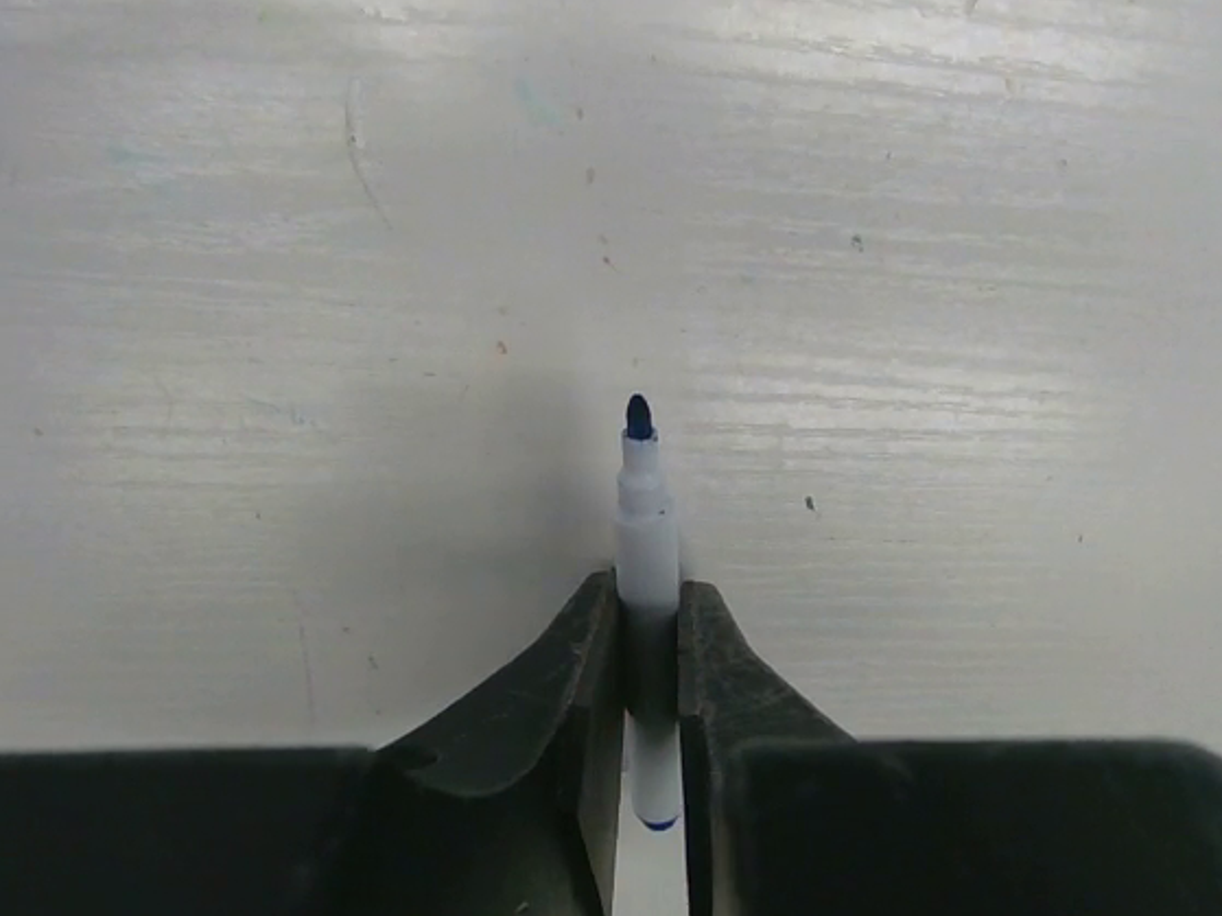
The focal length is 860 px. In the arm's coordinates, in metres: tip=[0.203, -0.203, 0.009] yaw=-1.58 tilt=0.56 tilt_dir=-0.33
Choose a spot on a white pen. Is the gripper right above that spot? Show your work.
White pen: at (645, 523)
Where the gripper would land: (654, 594)
Offset right in the image ≈ -0.002 m
Offset up in the image ≈ 0.016 m
Image right, in the arm's axes = (cos(yaw), sin(yaw)) = (cos(-1.58), sin(-1.58)) = (-0.009, -1.000)
Image up, in the arm's axes = (-sin(yaw), cos(yaw)) = (1.000, -0.009)
Move = offset right × image right + offset up × image up = -0.002 × (-0.009, -1.000) + 0.016 × (1.000, -0.009) = (0.016, 0.002) m
Target = tip + move = (0.203, -0.203) + (0.016, 0.002) = (0.219, -0.201) m
Distance to move = √(0.016² + 0.002²) = 0.016 m
Lined up (within 0.02 m)? 0.016 < 0.02, so yes
